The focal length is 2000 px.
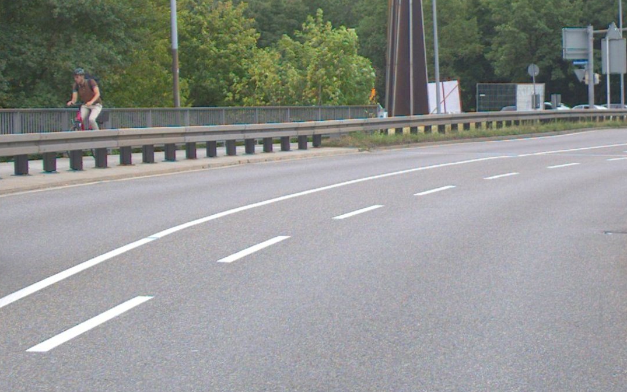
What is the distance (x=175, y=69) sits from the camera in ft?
169

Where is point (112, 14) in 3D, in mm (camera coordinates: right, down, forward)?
(-4802, -4308, 47697)

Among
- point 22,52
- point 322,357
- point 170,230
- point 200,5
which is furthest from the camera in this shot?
point 200,5

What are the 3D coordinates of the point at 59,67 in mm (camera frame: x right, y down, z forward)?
(-6432, -3228, 50635)

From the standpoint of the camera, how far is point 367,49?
6084 cm

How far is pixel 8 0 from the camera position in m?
46.0

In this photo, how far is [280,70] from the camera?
191 ft

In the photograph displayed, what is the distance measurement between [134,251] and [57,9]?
31.7 metres

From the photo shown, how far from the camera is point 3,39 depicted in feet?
151

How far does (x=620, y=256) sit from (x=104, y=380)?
8955 mm

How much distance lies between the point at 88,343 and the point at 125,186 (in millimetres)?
16684

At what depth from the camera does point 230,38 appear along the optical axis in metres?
61.3

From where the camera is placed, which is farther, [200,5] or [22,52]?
[200,5]

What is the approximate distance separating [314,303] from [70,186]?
14.1 meters

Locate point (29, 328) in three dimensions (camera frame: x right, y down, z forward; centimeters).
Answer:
(-174, 80, 1233)

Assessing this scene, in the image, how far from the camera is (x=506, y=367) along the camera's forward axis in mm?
11171

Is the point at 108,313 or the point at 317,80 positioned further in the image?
the point at 317,80

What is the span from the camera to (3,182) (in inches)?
656

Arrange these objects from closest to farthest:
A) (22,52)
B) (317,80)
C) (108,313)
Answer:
(108,313) < (22,52) < (317,80)

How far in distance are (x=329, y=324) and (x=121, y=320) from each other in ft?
4.43

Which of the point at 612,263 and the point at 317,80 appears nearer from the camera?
the point at 612,263

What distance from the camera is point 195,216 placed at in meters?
21.9

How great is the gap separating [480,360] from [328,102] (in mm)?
45282
